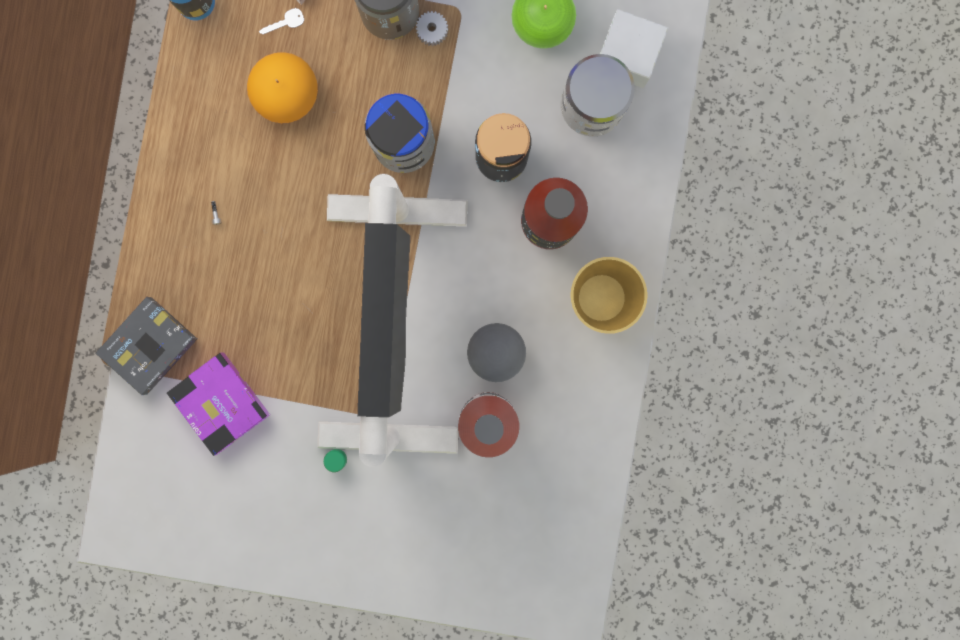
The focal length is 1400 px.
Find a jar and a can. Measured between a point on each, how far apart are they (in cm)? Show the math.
Jar: pixel (502, 147), depth: about 146.9 cm
Can: pixel (597, 94), depth: about 149.8 cm
Offset across the image: about 11.9 cm
Depth offset = 149.8 - 146.9 = 2.9 cm
Total distance = sqrt(offset across the image^2 + depth offset^2) = sqrt(11.9^2 + 2.9^2) = 12.2 cm
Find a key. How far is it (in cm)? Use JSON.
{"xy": [288, 20], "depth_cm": 160.6}
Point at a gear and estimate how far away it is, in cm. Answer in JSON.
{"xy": [429, 22], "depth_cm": 159.1}
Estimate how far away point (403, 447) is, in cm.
158.9
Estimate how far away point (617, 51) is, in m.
1.549
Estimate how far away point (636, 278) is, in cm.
152.6
